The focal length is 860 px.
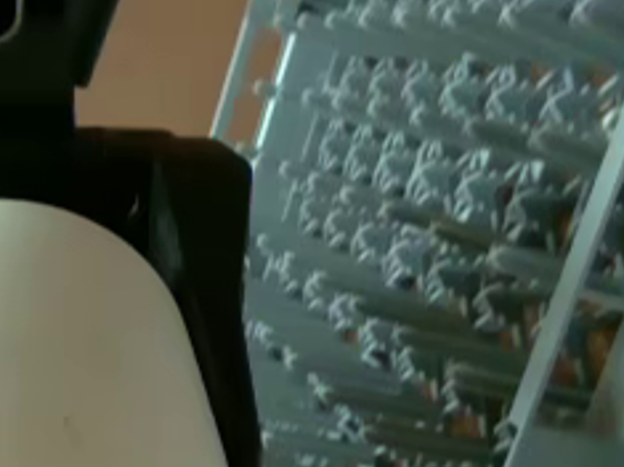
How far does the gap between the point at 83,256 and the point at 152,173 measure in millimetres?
51

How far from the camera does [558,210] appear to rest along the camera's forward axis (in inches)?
18.05

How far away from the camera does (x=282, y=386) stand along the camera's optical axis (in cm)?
62.5

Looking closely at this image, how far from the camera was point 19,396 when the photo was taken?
0.08 metres

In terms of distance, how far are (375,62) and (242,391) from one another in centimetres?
56.6

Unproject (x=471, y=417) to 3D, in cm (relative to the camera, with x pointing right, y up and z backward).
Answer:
(8.8, -10.3, -47.8)

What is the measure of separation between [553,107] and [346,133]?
23.9 cm

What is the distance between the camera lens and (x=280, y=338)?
649 mm

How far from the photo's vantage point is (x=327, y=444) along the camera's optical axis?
1.800 ft

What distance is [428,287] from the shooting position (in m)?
0.53

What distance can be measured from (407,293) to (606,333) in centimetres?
22.0

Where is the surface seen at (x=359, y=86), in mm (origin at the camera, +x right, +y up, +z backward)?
(36, 112, -675)

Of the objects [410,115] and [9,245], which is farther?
[410,115]

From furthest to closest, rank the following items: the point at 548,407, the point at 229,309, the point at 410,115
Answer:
the point at 410,115 > the point at 548,407 > the point at 229,309

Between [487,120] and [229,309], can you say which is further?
[487,120]

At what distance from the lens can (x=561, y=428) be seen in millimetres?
320

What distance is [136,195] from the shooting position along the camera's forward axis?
0.17 m

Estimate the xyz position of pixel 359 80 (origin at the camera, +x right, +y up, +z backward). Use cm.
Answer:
(3.6, 11.6, -67.8)

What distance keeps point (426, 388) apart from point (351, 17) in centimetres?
32.1

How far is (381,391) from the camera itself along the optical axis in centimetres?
53.7

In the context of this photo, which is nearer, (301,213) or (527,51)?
(527,51)

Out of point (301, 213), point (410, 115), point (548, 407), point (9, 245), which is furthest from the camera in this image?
point (301, 213)

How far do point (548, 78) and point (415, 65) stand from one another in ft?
0.46
